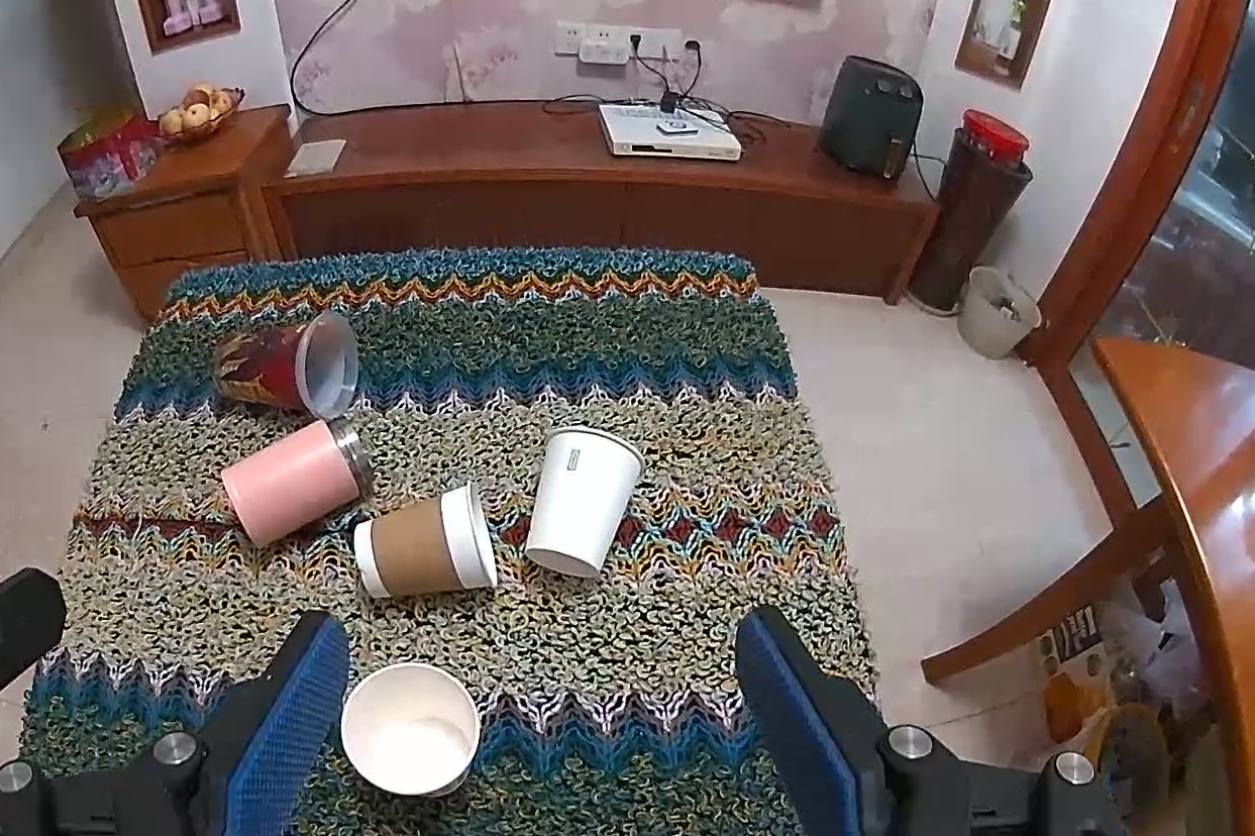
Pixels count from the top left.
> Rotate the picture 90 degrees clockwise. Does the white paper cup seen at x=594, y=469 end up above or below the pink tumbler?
Below
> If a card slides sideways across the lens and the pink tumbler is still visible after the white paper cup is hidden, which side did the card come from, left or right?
Right
